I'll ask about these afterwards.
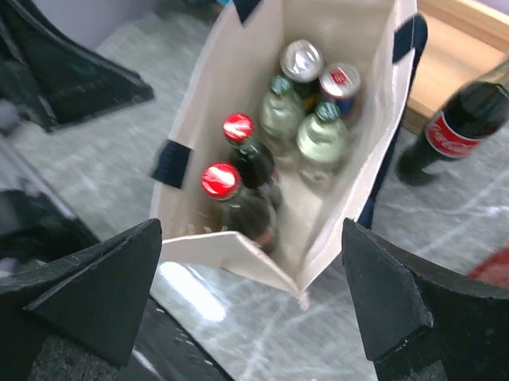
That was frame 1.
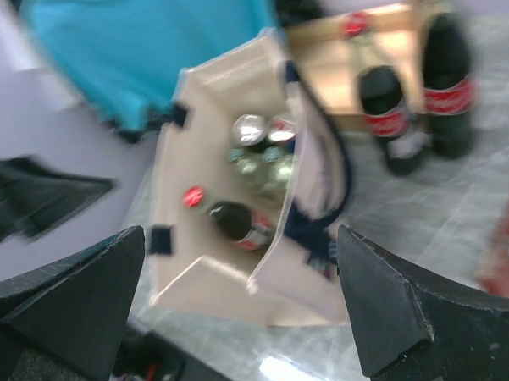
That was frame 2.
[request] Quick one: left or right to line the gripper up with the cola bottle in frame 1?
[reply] Right
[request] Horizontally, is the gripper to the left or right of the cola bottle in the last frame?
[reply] Left
